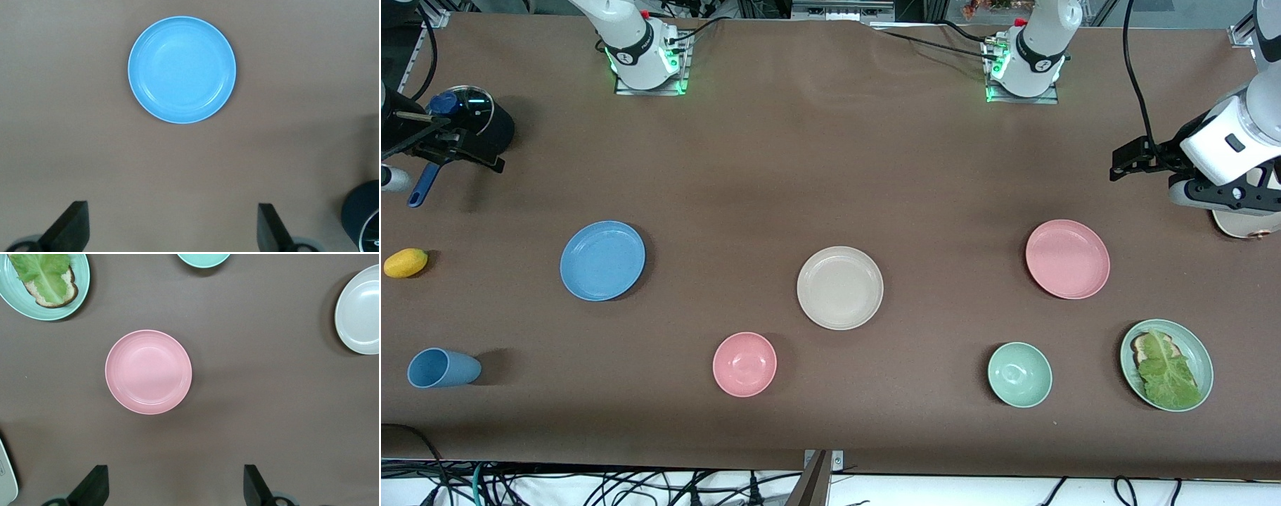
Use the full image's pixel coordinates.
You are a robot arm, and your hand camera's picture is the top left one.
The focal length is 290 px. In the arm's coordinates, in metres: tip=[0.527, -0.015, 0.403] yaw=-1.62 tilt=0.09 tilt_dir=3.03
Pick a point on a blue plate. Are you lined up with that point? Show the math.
Blue plate: pixel (182, 69)
Where the gripper would land: (188, 93)
Offset right in the image ≈ -0.011 m
Offset up in the image ≈ 0.046 m
Image right, in the arm's axes = (cos(yaw), sin(yaw)) = (cos(-1.62), sin(-1.62)) = (-0.049, -0.999)
Image up, in the arm's axes = (-sin(yaw), cos(yaw)) = (0.999, -0.049)
Move = offset right × image right + offset up × image up = -0.011 × (-0.049, -0.999) + 0.046 × (0.999, -0.049) = (0.046, 0.009) m
Target = tip + move = (0.527, -0.015) + (0.046, 0.009) = (0.573, -0.006) m
Distance to move = √(0.046² + 0.009²) = 0.047 m
Lined up (within 0.02 m)? 0.047 ≥ 0.02, so no
